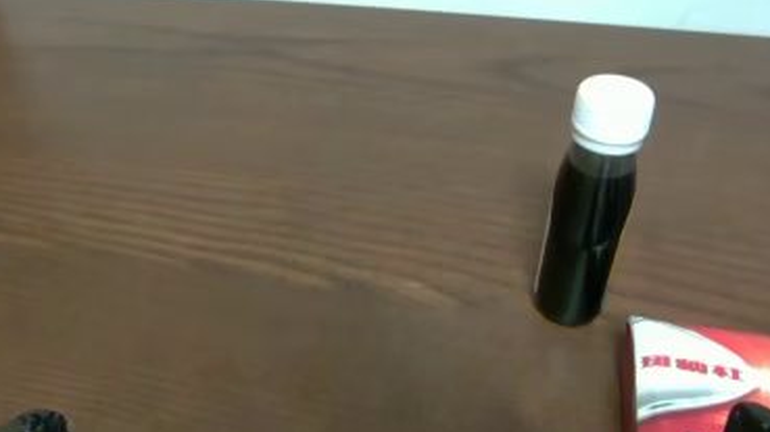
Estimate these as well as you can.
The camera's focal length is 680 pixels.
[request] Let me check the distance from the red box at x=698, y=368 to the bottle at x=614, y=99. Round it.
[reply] Roughly 11 cm
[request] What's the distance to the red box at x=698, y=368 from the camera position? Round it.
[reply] Roughly 26 cm
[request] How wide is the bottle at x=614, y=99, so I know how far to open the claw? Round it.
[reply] Roughly 3 cm
